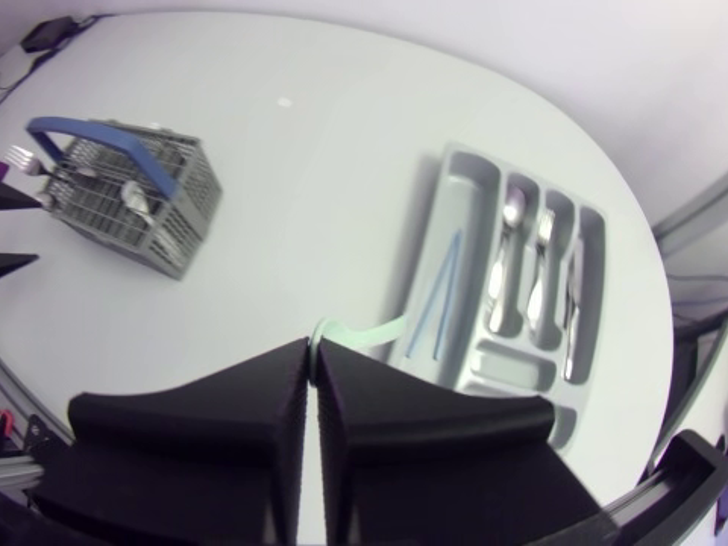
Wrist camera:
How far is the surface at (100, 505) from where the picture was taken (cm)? About 2.2 cm.
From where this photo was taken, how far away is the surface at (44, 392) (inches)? It's roughly 13.0 in from the lens.
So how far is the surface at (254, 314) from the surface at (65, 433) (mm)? About 350 mm apart.
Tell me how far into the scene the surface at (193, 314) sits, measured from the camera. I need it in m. Somewhere near 0.396 m.
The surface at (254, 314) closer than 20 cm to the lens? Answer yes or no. No.
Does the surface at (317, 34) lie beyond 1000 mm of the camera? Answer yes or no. No.
